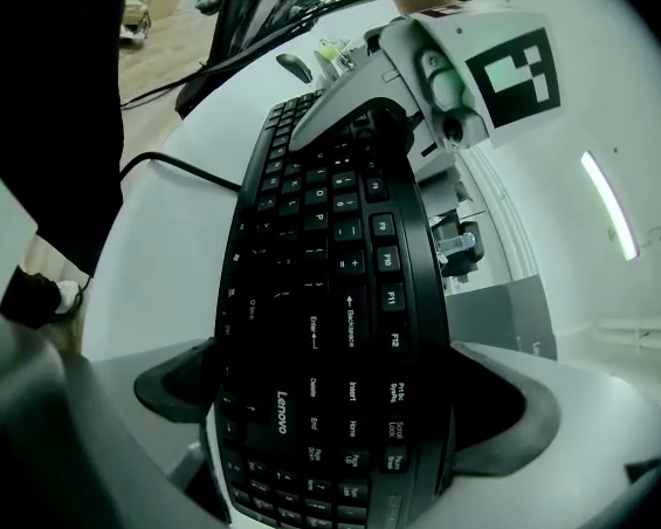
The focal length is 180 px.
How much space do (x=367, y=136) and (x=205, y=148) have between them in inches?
5.66

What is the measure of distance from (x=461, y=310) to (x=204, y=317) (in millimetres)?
519

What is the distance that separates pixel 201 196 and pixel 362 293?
14.0cm

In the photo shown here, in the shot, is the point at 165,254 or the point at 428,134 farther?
the point at 428,134

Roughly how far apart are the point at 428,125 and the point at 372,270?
0.120 metres

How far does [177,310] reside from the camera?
91 mm

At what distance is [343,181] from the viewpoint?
0.369 feet

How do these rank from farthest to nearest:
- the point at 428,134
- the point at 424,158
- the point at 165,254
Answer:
the point at 424,158, the point at 428,134, the point at 165,254

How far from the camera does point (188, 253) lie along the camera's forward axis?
0.103 m

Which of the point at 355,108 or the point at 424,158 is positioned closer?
the point at 355,108

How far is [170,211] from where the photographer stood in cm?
9.6

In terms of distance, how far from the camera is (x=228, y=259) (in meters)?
0.117

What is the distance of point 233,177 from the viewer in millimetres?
140

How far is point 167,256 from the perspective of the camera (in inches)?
3.62

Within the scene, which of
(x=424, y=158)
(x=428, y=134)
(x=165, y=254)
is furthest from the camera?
(x=424, y=158)

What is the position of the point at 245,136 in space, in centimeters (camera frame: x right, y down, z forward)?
(-9.4, -14.2, 15.7)

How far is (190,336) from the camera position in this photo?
9.3 centimetres

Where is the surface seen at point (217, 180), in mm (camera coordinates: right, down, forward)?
(-98, -72, 127)

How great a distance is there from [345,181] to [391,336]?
0.099 m

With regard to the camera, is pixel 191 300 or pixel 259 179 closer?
pixel 191 300

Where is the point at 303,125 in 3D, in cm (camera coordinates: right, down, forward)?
(-1.9, -10.1, 10.7)

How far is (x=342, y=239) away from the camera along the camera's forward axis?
0.104 meters

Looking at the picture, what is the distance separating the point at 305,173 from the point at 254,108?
171 millimetres
